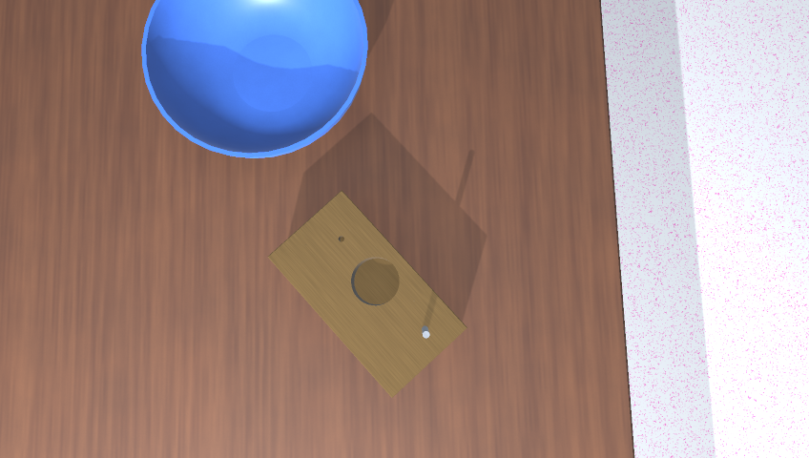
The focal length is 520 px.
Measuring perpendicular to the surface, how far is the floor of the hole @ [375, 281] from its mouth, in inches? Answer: 0.7 inches
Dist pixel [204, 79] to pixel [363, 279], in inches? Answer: 7.7 inches
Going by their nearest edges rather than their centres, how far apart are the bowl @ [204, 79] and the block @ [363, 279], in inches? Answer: 1.5 inches
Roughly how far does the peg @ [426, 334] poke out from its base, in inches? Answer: 1.5 inches
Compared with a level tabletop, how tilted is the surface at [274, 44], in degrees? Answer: 0 deg
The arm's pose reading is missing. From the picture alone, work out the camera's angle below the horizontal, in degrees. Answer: 84 deg
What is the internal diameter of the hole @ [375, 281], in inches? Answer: 1.3 inches
